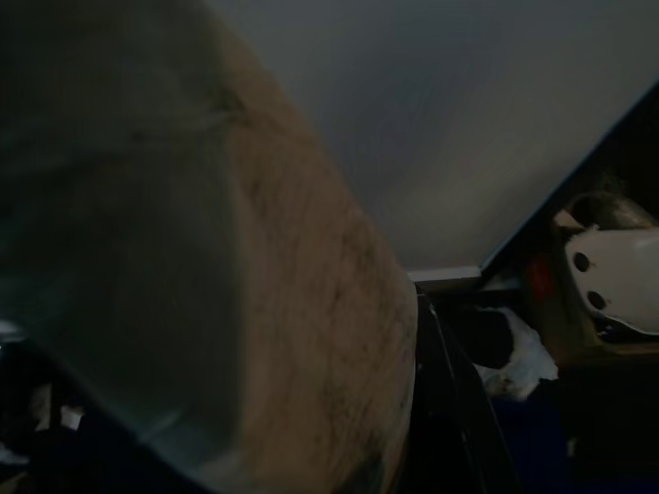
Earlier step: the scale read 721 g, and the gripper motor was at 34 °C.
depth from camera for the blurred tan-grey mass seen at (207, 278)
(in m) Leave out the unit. 0.073
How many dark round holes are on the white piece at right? Two holes.
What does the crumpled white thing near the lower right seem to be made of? It seems to be made of thin plastic or paper.
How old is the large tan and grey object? I can't tell its age from a photo.
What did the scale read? The scale read 721 g.
